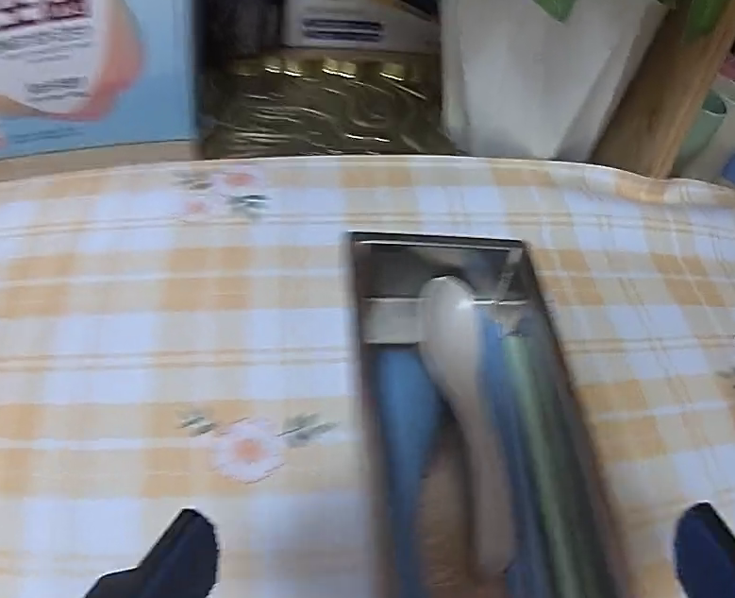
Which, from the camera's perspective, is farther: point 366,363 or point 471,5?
point 471,5

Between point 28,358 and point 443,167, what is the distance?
0.295 meters

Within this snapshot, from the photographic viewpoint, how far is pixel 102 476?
0.762 ft

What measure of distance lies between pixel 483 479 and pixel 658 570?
9.8 cm

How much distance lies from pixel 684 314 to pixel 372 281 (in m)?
0.207

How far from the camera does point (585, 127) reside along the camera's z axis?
40.0cm

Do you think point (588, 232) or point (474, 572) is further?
point (588, 232)

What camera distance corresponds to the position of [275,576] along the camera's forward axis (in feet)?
0.697

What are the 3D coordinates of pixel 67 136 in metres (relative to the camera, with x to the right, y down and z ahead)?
(-0.252, -0.137, 0.426)

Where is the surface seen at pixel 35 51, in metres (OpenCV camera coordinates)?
(-0.259, -0.191, 0.365)

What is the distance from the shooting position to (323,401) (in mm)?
272

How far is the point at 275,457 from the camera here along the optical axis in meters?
0.249

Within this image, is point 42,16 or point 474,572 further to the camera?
point 42,16

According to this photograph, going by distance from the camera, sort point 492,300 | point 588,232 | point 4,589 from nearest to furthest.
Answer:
point 4,589
point 492,300
point 588,232

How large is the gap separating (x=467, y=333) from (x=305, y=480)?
10.8 cm

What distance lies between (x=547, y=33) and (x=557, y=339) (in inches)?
7.92

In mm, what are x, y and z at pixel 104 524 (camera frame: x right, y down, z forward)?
(-116, 93, 218)

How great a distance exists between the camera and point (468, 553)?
0.739 ft

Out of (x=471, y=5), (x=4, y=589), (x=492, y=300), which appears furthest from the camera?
(x=471, y=5)

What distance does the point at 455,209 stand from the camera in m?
0.377

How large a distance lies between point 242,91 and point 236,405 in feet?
1.143

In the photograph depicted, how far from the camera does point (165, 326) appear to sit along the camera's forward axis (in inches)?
11.49

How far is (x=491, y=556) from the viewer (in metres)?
0.218
